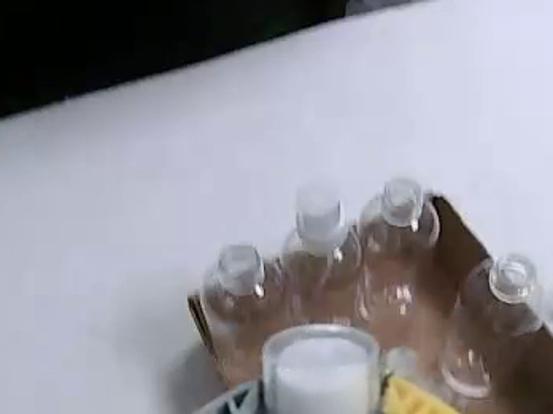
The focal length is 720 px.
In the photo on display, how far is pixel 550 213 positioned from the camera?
0.456 m

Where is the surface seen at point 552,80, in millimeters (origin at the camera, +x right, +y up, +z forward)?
(207, 96, 530)

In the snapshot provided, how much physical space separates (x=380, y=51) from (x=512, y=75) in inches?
4.02

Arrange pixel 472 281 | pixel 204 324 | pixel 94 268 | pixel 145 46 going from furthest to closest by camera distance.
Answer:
pixel 145 46
pixel 94 268
pixel 204 324
pixel 472 281

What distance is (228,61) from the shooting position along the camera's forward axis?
0.559m

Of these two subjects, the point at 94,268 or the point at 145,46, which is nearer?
the point at 94,268

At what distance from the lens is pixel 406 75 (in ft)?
1.770

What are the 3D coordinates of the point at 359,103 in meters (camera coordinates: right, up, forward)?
(0.061, 0.076, 0.525)

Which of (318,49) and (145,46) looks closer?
(318,49)

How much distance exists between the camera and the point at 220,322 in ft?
1.188

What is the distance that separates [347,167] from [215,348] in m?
0.168

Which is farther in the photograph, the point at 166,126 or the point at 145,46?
the point at 145,46

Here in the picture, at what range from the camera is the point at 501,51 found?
21.66 inches

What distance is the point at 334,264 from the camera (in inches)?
13.77

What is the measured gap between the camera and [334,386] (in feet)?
0.378

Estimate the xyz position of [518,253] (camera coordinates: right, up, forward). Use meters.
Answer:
(0.152, -0.029, 0.439)

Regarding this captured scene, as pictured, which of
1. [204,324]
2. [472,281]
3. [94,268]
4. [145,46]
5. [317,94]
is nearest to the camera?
[472,281]

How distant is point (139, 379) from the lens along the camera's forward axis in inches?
16.02

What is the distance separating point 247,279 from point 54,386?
15.6 cm

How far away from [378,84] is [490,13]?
0.407ft

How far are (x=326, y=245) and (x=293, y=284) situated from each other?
42 mm

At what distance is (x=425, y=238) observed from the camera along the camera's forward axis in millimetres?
361

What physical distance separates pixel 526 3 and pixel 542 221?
22.2cm
